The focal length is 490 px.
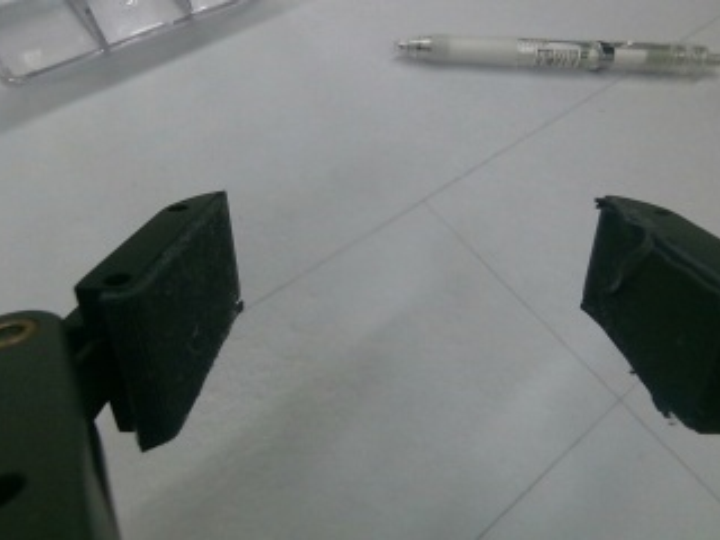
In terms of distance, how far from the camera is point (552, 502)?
0.427ft

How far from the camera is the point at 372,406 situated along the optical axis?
14.4cm

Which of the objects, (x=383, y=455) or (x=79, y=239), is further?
(x=79, y=239)

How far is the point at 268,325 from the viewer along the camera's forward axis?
0.157 metres

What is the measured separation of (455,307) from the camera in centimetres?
15.9

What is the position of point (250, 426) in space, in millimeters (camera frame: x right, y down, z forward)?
(-31, 45, 141)

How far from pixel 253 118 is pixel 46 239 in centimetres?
8.8

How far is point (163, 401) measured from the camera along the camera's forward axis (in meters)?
0.079

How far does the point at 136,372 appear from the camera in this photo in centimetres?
7.6

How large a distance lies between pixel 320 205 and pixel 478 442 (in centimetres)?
9.7

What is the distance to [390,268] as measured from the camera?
6.56 inches

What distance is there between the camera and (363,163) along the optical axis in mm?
190

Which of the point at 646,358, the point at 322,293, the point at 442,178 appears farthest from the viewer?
the point at 442,178

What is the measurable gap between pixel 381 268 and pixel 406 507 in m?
0.074

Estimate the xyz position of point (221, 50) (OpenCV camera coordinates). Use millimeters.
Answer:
(-62, -99, 222)

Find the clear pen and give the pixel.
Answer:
[561,55]

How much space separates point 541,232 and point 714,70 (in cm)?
13.4

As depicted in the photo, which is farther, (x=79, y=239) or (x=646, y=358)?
(x=79, y=239)
